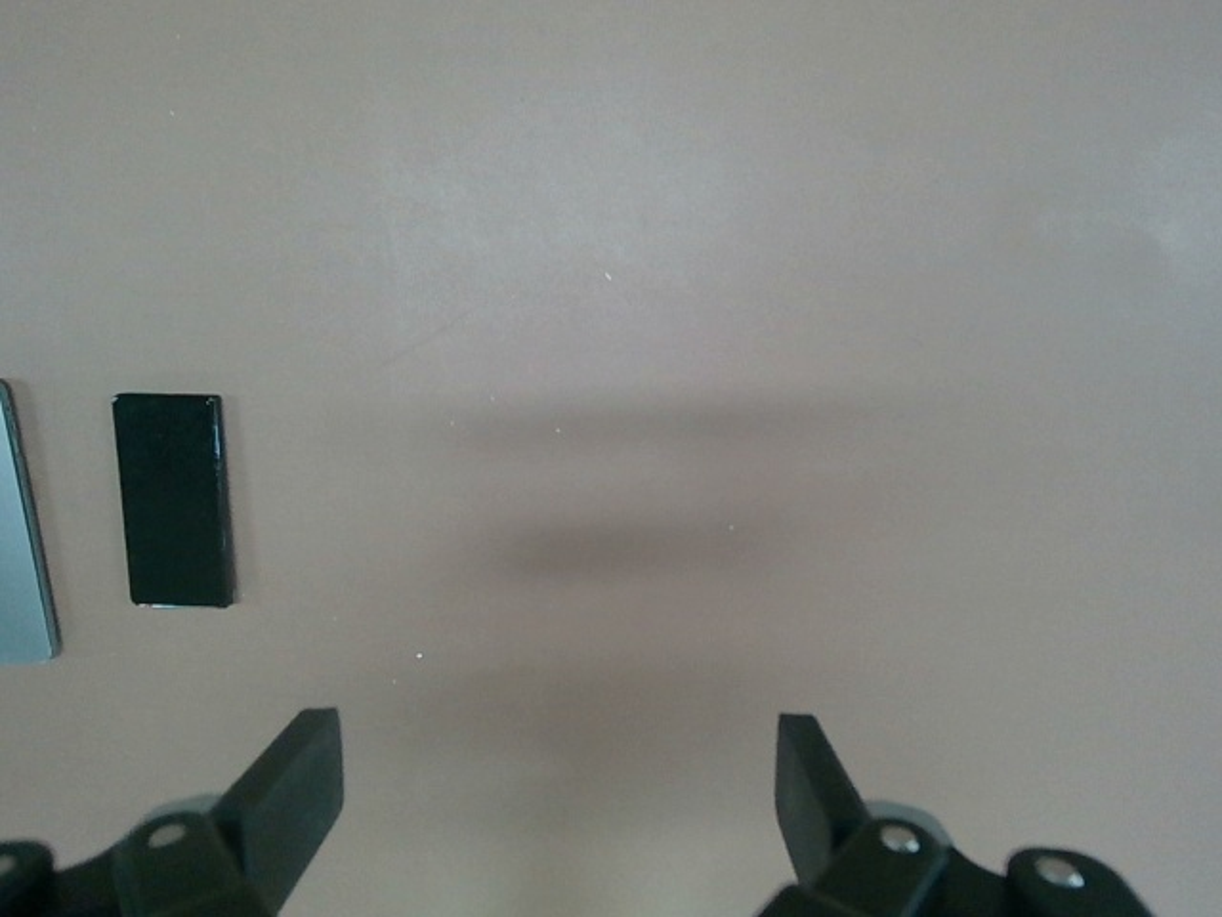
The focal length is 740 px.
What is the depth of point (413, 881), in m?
0.608
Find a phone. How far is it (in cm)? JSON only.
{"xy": [167, 434], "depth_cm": 52.3}
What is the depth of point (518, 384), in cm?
52.7
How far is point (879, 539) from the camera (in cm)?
55.9
